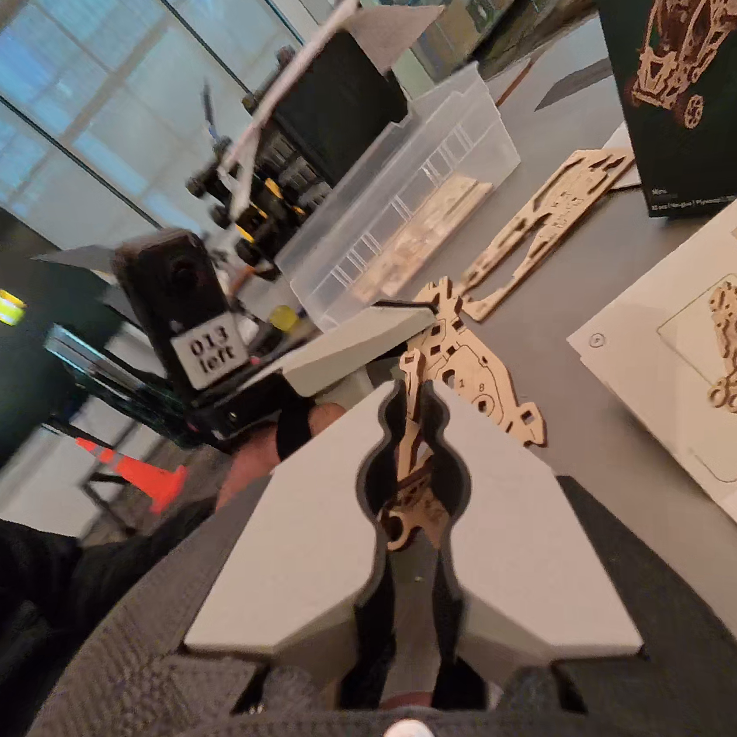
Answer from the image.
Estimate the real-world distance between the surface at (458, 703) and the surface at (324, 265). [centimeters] Approximately 41 centimeters
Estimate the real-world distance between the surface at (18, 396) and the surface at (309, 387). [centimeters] Approximately 393 centimeters
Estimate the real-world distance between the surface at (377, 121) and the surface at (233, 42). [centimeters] Approximately 502 centimeters
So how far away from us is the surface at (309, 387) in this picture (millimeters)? Approximately 189 millimeters
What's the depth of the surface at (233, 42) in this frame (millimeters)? Approximately 4894 millimeters
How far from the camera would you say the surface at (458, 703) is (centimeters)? Approximately 18 centimeters
